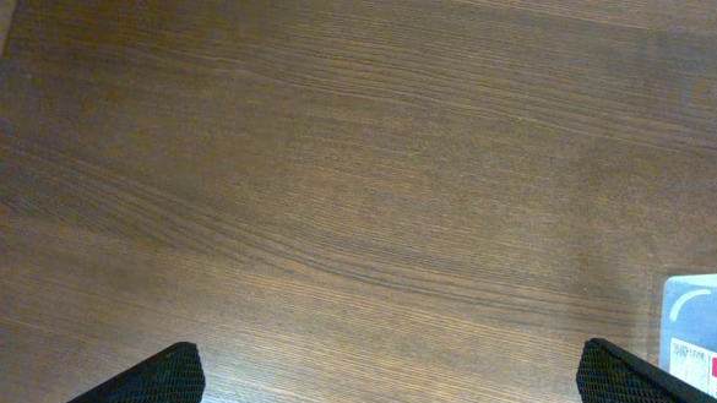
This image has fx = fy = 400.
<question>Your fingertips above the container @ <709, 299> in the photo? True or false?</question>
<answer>false</answer>
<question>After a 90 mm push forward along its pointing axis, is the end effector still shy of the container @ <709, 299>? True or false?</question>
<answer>true</answer>
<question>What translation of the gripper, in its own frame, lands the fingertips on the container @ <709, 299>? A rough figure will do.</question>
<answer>right 26 cm, down 12 cm, forward 19 cm</answer>
